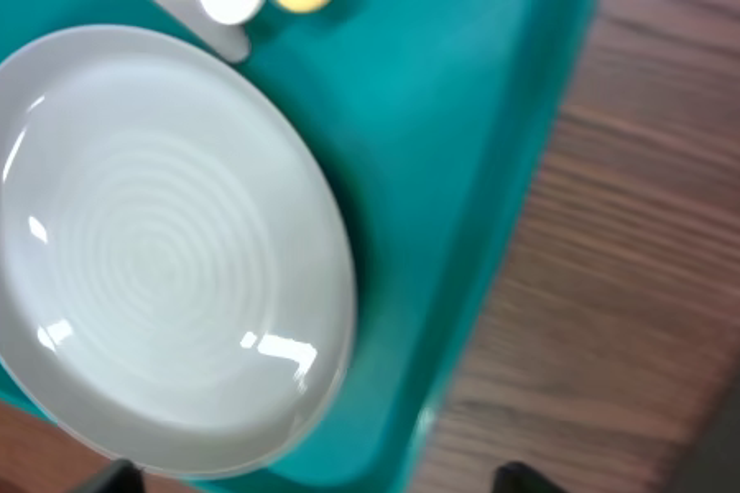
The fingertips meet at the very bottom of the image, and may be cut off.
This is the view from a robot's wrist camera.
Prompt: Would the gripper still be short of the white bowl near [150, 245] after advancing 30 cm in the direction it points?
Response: no

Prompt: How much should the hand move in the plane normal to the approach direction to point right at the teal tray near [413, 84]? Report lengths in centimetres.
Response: Move 3 cm right and 6 cm up.

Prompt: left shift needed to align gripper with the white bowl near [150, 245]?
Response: yes

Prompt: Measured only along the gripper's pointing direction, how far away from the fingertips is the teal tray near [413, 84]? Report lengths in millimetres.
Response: About 120 mm along the axis.

